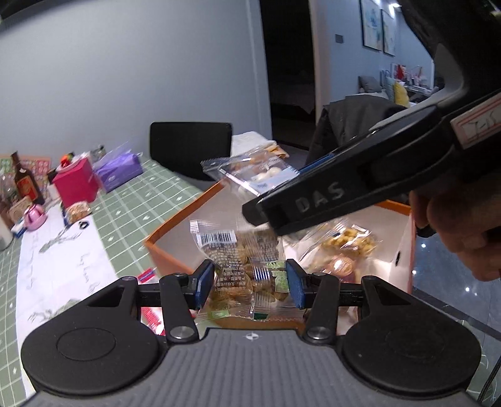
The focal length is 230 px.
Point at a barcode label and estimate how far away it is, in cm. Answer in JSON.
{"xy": [223, 236], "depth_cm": 15.1}
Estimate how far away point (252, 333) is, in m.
0.062
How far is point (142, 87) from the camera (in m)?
0.850
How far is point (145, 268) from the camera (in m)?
0.383
